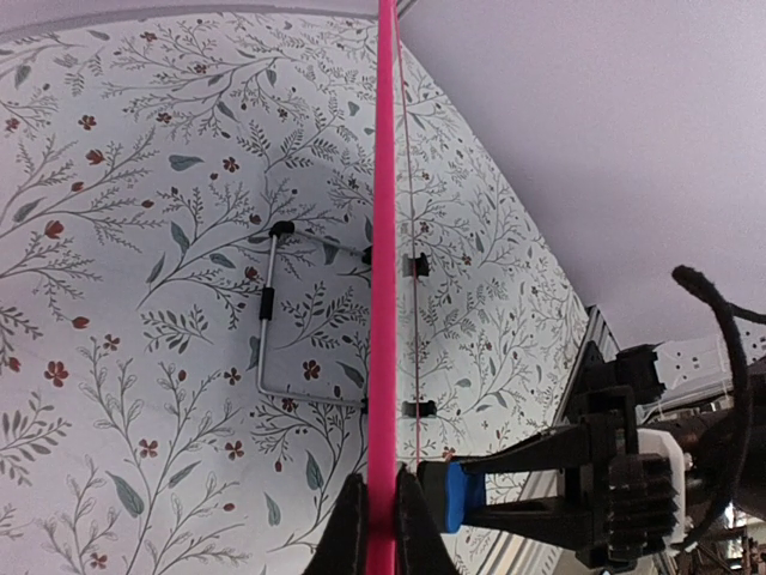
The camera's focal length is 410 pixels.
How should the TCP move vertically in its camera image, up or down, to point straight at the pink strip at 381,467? Up
